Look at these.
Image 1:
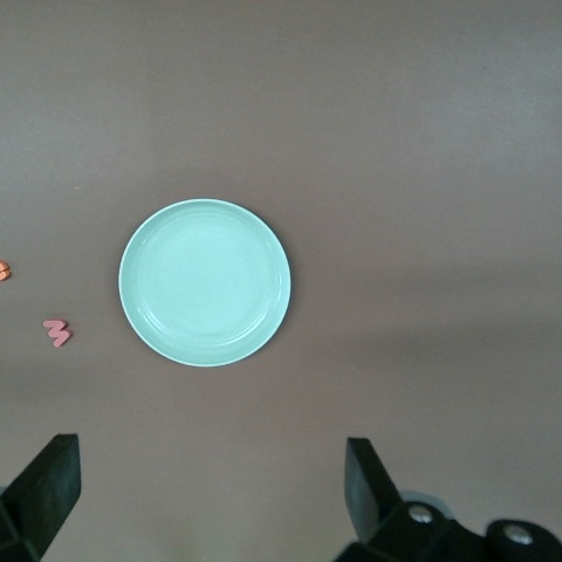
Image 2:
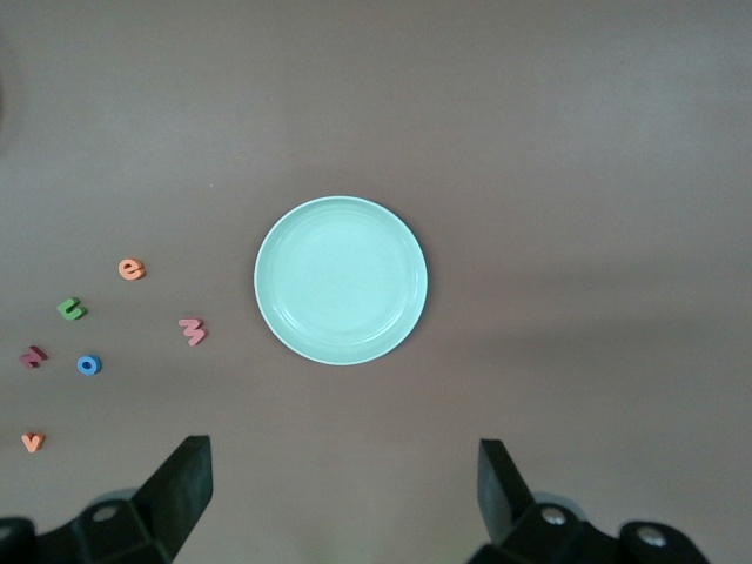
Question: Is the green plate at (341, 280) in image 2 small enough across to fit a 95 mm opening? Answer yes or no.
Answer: no

